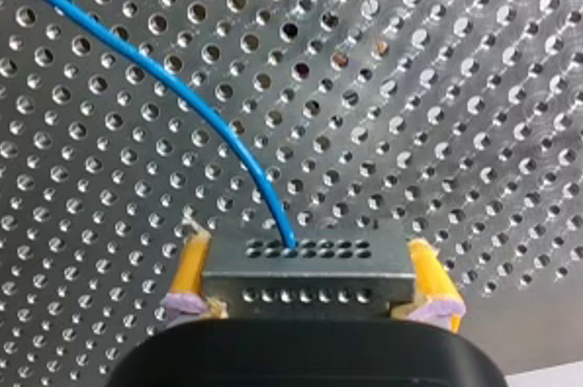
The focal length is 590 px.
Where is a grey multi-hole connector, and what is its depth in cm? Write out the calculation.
Location: (335, 278)
Edges: (204, 273), (413, 273)
Apparent size = 413 - 204 = 209 px
Actual size ≈ 3.9 cm
Distance = focal length × actual size / apparent size = 590 × 3.9 / 209 = 11.0 cm
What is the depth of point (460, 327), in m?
0.35
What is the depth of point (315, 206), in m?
0.32
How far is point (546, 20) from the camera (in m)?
0.28
